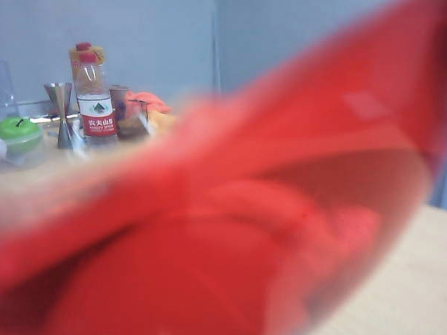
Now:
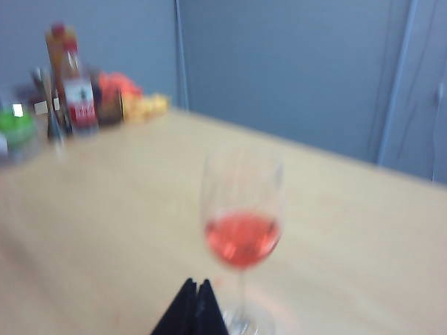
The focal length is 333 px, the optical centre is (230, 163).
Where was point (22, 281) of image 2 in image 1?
out of view
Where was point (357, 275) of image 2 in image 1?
out of view
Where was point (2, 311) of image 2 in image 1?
out of view
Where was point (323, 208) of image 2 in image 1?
[421, 285]
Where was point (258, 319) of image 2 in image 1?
out of view
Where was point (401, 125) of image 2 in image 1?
out of view
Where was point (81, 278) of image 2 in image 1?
out of view
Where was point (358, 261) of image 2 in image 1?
out of view
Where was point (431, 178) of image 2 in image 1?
out of view
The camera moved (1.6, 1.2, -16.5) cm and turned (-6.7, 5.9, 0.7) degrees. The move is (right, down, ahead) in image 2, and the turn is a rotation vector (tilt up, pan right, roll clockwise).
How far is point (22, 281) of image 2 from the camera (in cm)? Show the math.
In image 1: out of view, so can't triangulate
Estimated depth ≈ 43.4 cm
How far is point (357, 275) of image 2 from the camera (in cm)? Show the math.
In image 1: out of view, so can't triangulate
Estimated depth ≈ 44.0 cm
